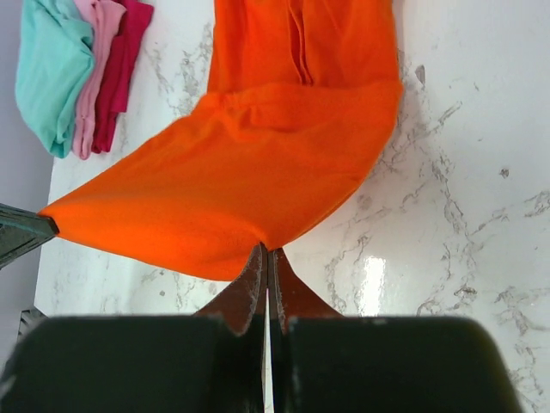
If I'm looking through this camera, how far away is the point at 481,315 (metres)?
0.217 m.
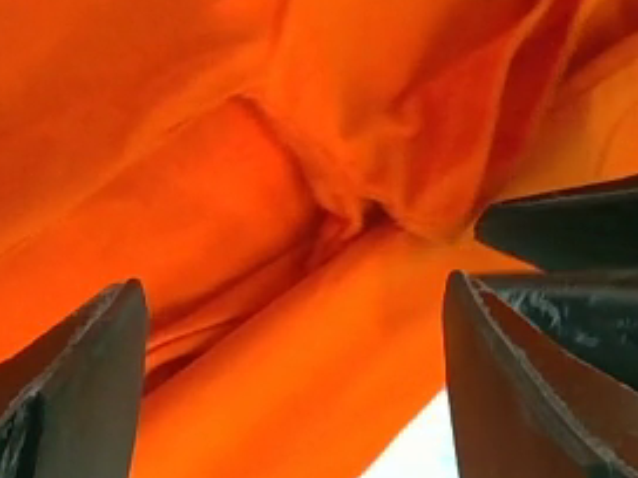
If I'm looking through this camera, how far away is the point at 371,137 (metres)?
0.245 m.
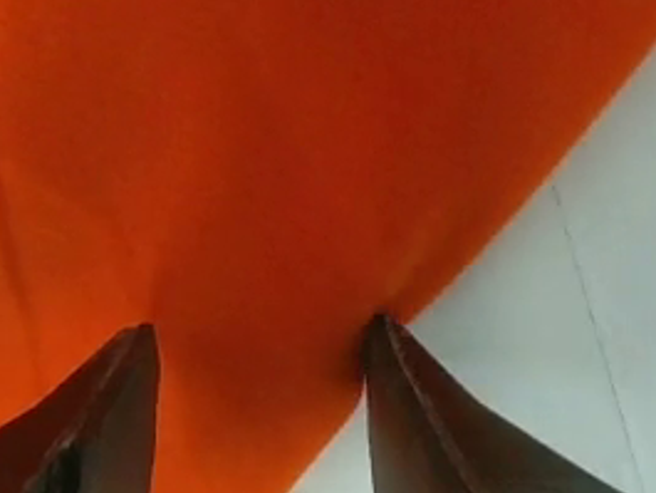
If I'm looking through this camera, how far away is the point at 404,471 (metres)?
0.107 m.
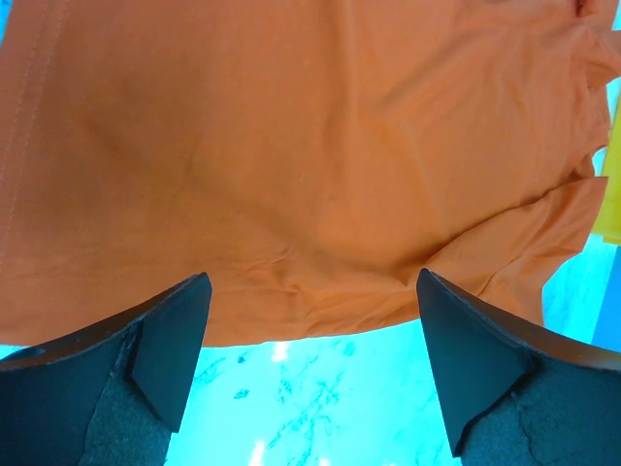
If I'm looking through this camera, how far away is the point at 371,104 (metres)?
0.270 m.
